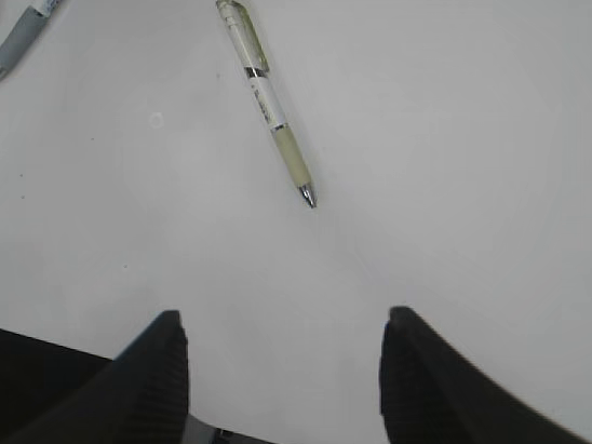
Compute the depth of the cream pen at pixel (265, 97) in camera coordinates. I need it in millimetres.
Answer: Roughly 324mm.
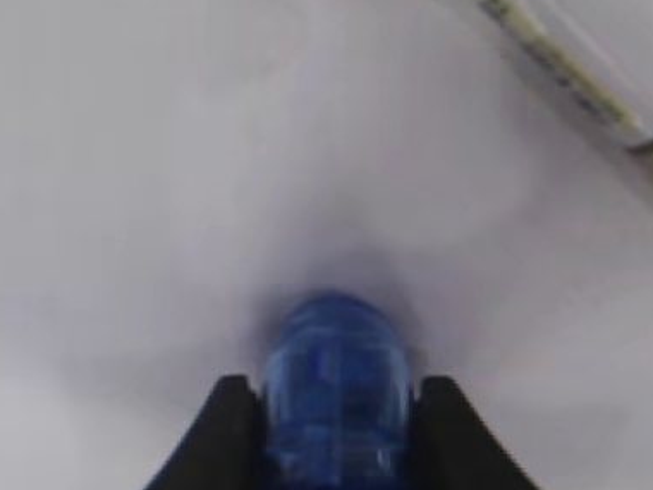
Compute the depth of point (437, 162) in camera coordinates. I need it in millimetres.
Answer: Roughly 109mm.
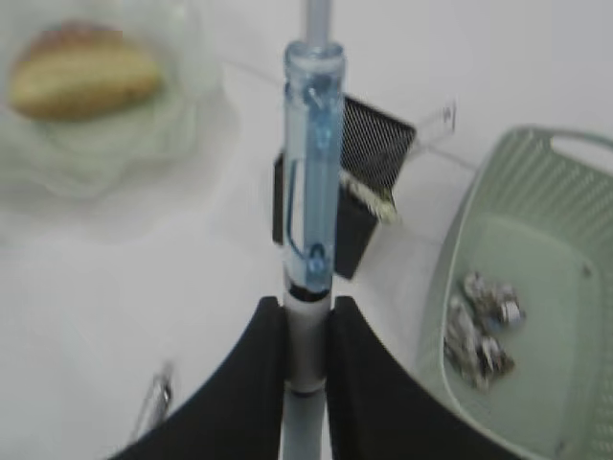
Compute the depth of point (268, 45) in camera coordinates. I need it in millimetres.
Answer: Roughly 477mm.
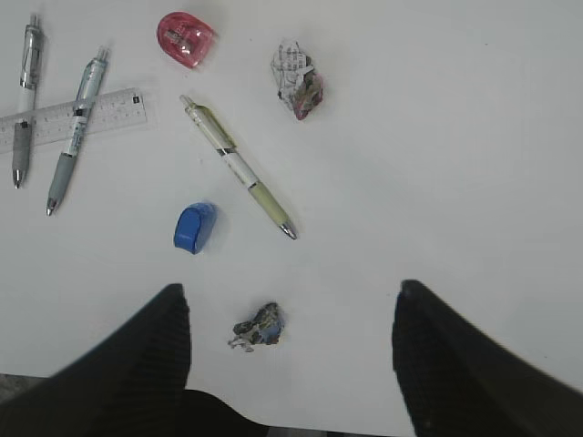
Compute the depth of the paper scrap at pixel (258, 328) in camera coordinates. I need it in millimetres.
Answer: Roughly 343mm.
